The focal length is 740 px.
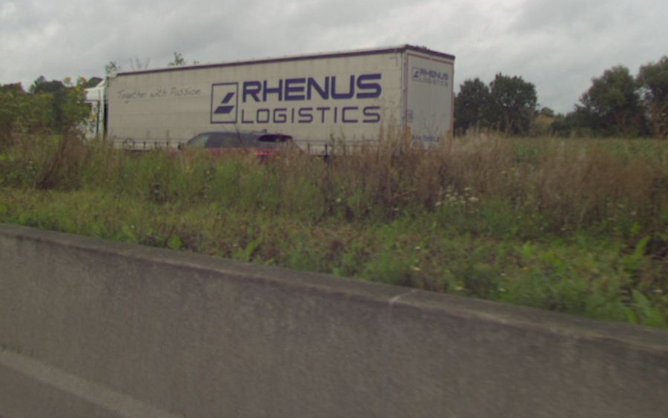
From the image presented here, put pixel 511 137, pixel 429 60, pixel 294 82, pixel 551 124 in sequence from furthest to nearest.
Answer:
pixel 294 82, pixel 429 60, pixel 511 137, pixel 551 124

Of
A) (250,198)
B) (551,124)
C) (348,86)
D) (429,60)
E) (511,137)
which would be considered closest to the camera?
(551,124)

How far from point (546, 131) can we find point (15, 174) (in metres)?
5.44

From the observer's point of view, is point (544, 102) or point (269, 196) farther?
point (269, 196)

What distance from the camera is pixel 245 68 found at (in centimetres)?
2295

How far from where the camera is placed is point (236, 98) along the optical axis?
23.3m

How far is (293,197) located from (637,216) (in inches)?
90.9

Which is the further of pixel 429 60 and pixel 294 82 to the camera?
pixel 294 82

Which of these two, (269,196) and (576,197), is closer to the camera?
(576,197)

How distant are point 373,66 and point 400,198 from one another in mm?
14686

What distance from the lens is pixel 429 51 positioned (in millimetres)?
18598

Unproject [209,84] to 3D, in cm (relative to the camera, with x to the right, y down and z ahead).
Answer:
(-412, -400, 2401)

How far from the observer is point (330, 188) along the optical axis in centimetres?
528

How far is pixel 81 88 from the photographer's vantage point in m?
7.14

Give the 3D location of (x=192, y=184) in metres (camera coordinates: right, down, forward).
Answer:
(-1.15, -0.20, 6.00)

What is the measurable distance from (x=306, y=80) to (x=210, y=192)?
15.7 metres

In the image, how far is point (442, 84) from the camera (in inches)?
727

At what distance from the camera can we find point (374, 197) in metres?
5.18

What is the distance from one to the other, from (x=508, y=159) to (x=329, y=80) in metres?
16.6

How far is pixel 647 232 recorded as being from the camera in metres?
3.68

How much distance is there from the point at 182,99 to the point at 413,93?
9.38 metres

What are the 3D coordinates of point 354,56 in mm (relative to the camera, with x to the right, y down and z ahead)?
(543, -4118, 20228)

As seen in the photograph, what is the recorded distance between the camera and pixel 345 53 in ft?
66.9
